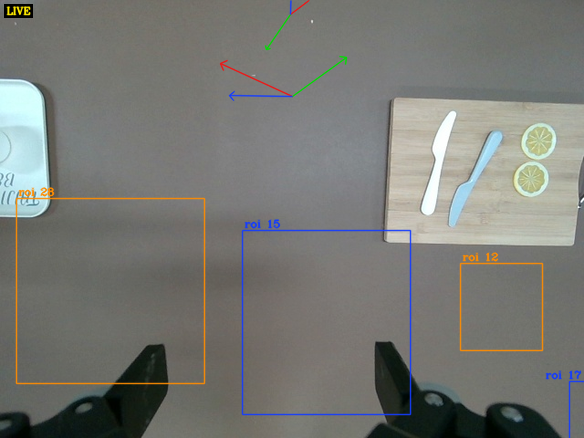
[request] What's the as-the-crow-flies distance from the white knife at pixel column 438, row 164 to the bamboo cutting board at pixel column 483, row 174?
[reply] 7.9 cm
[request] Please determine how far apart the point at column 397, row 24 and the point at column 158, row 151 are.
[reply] 44.3 cm
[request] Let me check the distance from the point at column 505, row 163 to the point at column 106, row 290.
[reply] 71.4 cm
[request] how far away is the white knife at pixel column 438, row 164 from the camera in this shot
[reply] 58.0 cm
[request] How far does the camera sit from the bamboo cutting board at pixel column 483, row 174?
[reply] 58.6 cm
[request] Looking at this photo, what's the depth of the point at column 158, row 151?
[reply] 58.4 cm
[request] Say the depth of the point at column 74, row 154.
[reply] 58.1 cm
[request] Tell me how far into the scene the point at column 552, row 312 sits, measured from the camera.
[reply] 63.0 cm
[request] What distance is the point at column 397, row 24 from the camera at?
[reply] 56.8 cm
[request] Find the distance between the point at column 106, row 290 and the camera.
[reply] 60.9 cm
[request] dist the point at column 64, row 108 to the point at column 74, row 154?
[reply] 7.6 cm
